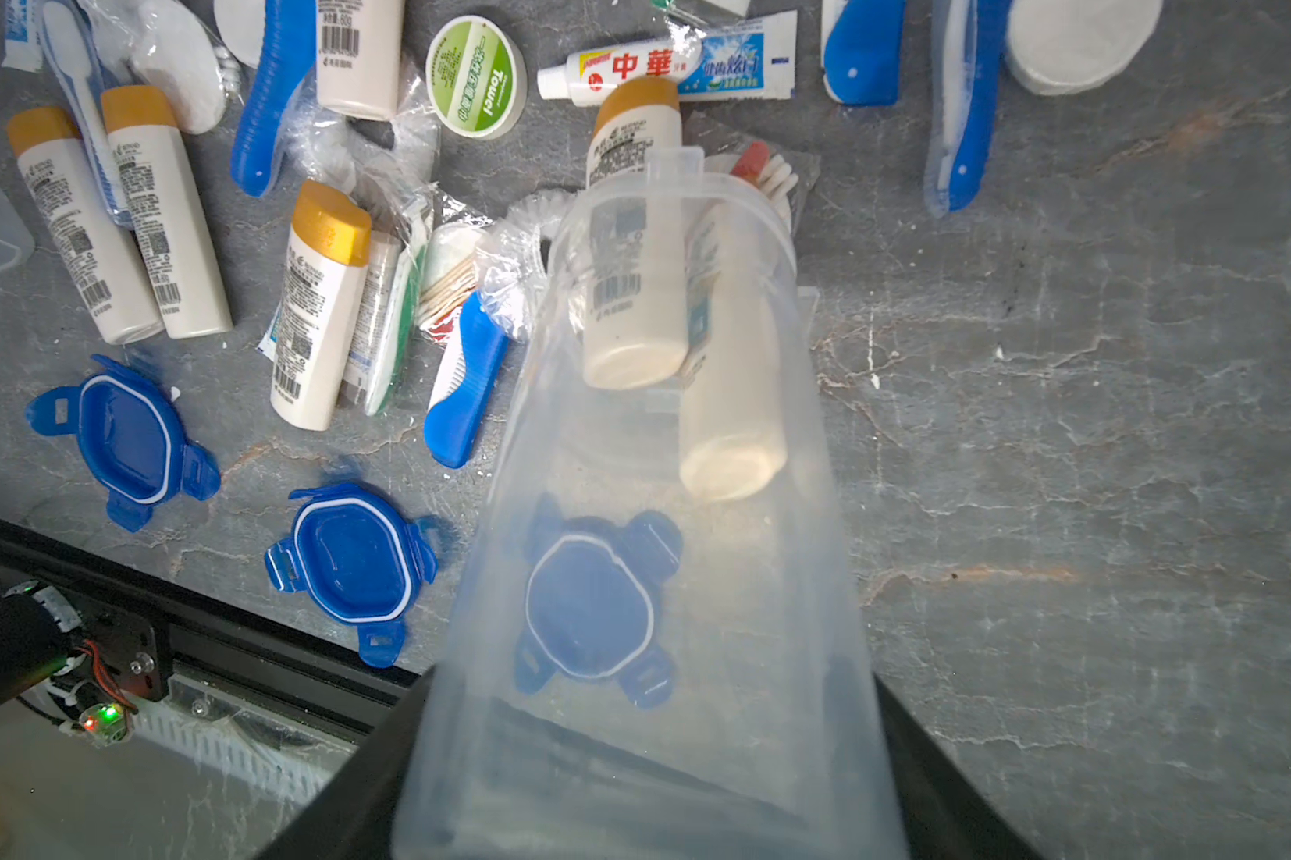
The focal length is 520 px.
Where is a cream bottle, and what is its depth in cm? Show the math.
Position in the image: (100, 253)
Opposite edges: (54, 240), (107, 214)
Size in the image = √((107 − 54)² + (240 − 214)²) = 59 px
True size ≈ 3.3 cm
Depth = focal length × true size ÷ size in the image = 520 × 3.3 ÷ 59 = 29.1 cm
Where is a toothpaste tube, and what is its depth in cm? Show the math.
Position in the image: (734, 62)
Opposite edges: (566, 62), (794, 54)
Size in the image = √((794 − 566)² + (62 − 54)²) = 228 px
True size ≈ 9.3 cm
Depth = focal length × true size ÷ size in the image = 520 × 9.3 ÷ 228 = 21.2 cm
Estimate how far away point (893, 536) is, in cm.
24.4
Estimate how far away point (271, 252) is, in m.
0.290
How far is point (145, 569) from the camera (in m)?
0.373
